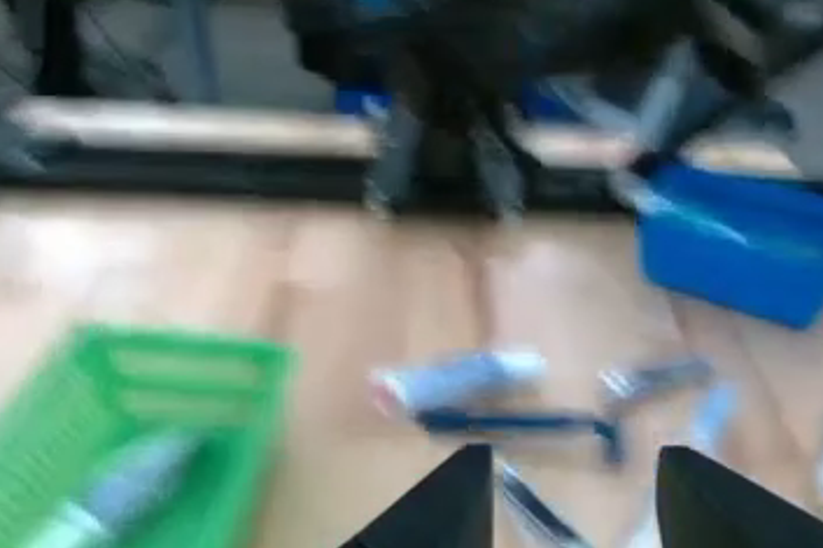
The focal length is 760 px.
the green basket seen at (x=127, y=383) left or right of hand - Left
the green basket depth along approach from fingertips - 265 millimeters
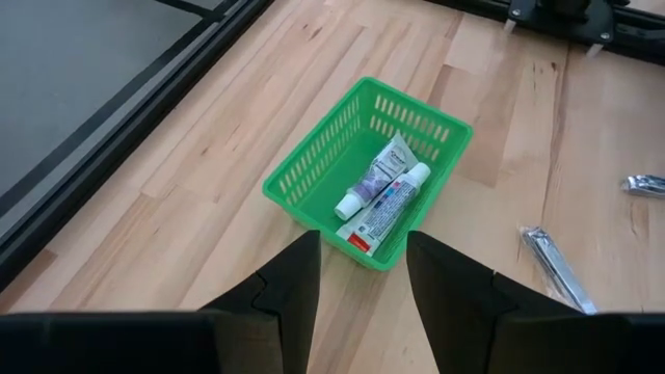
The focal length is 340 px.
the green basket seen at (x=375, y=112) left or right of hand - Right
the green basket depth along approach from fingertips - 232 millimeters
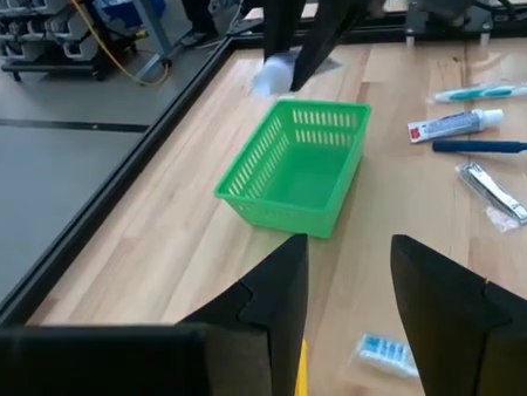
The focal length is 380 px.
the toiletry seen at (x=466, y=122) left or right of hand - Right
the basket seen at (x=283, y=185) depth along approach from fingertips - 293 millimeters
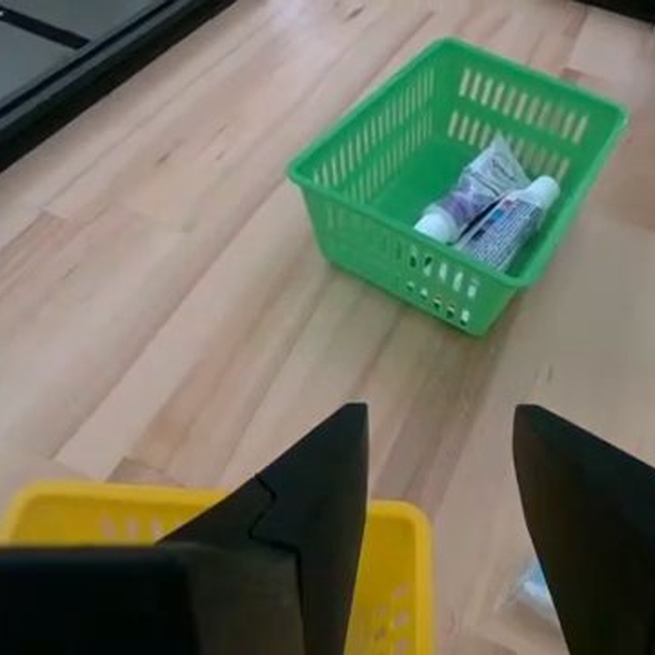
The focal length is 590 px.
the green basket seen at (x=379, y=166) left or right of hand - Left
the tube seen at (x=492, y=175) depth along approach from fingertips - 227 millimeters
